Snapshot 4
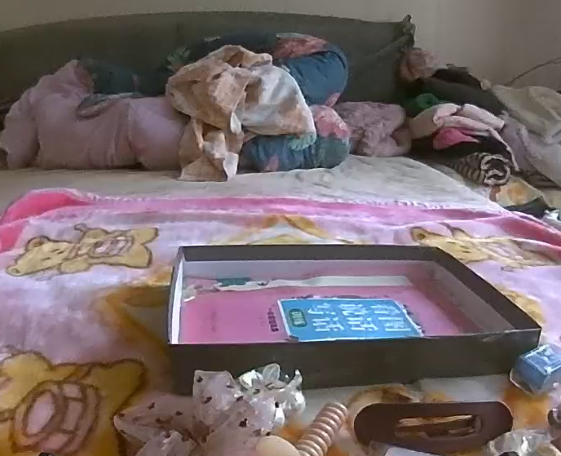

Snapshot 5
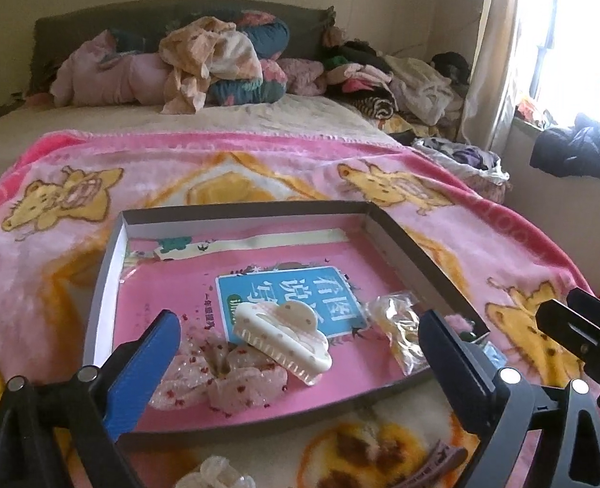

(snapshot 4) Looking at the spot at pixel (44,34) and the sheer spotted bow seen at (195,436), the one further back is the spot at pixel (44,34).
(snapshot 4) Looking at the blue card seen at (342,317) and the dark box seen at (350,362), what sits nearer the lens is the dark box.
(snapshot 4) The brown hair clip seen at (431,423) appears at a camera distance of 288 mm.
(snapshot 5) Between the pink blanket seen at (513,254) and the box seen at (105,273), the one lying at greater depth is the pink blanket.
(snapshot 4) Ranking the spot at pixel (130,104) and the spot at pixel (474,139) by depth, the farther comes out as the spot at pixel (474,139).
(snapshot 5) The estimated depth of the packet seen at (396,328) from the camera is 226 mm.
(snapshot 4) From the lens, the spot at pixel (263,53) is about 1476 mm away.
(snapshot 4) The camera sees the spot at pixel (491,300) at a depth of 459 mm.
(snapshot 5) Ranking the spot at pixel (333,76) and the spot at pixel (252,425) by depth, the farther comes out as the spot at pixel (333,76).
